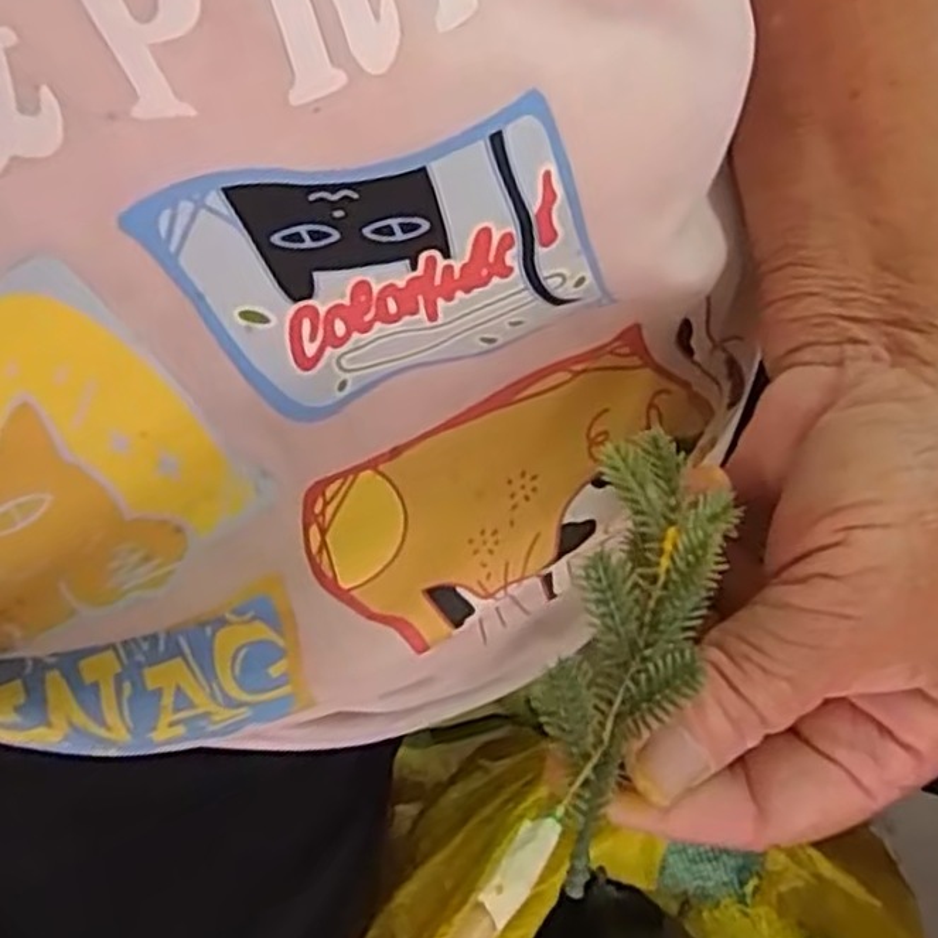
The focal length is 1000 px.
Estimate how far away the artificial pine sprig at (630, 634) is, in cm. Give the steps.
Endpoints: (692, 469), (565, 891)
Actual size ≈ 8.6 cm
Size in pixels = √((692 − 565)² + (891 − 469)²) = 441 px
Distance = focal length × actual size / size in pixels = 1000 × 8.6 / 441 = 19.5 cm
